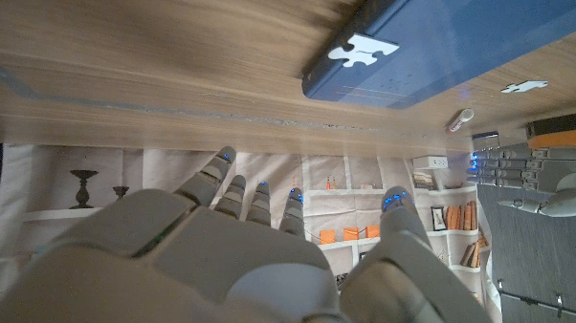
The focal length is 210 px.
Question: Tell me how far into the scene the surface at (522,268) sits, measured from the camera. I need it in cm. Number only.
Answer: 145.3

Question: How far away from the viewer does the blue notebook seen at (456,33) sit? I need it in cm. Number only.
Answer: 16.6

Question: Camera-to-surface at (344,219) range? I need it in cm. Number only.
Answer: 71.6

Question: Any idea how far the surface at (522,268) is from the blue notebook seen at (456,33)? I need it in cm. Number only.
Answer: 211.7

